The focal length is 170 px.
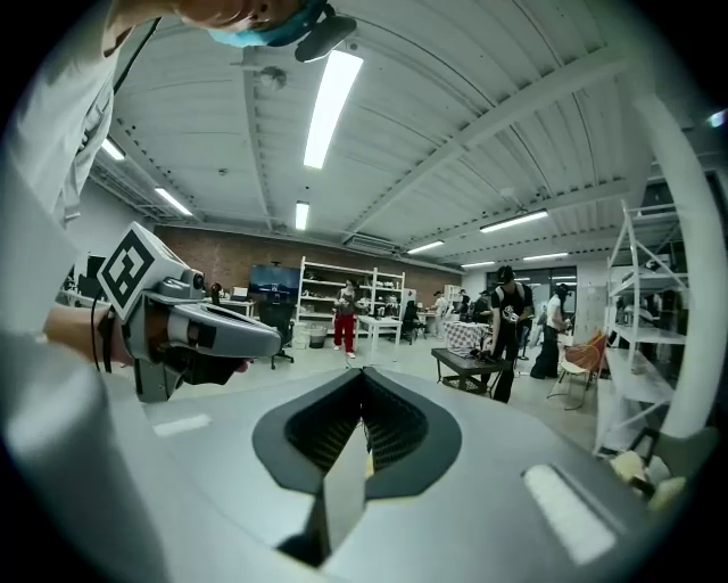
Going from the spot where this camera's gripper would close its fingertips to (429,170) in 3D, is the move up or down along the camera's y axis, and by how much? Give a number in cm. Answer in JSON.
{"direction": "up", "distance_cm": 138.8}

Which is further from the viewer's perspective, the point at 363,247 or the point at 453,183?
the point at 363,247

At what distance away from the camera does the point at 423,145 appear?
63.51 inches

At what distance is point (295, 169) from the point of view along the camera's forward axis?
84.77 inches

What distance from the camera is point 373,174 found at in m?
2.260

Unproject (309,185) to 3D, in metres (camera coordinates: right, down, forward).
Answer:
(-0.892, -1.624, 2.558)

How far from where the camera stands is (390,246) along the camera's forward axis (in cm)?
500.1

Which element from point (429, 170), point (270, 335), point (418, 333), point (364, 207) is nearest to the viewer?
point (270, 335)

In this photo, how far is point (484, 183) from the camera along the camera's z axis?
2.029 meters

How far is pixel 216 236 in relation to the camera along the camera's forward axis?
12.330 feet

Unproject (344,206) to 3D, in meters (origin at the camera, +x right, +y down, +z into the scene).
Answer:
(-0.394, -1.521, 3.243)

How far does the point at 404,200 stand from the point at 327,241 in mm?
2663

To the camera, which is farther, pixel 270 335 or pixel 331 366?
pixel 331 366

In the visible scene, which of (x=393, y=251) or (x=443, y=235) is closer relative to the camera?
(x=443, y=235)

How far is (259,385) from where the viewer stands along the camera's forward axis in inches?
66.43

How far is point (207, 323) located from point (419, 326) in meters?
5.248

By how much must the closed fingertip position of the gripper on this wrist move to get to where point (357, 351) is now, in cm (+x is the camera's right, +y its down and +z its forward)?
(-12.5, 138.9, 340.0)

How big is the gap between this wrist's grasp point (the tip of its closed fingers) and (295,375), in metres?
2.544

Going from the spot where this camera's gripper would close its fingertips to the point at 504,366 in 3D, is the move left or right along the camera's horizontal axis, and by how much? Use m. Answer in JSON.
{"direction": "right", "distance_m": 1.339}

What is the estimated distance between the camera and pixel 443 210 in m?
2.985

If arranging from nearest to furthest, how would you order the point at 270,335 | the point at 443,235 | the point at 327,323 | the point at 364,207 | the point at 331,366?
the point at 270,335
the point at 331,366
the point at 364,207
the point at 443,235
the point at 327,323

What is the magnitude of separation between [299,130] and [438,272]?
246.53 inches

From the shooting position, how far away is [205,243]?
362.7cm

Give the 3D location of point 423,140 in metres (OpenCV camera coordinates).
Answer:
(0.670, -1.601, 1.548)

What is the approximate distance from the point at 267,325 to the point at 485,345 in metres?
3.812

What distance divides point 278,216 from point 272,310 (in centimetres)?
264.9

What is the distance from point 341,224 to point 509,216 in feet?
11.846
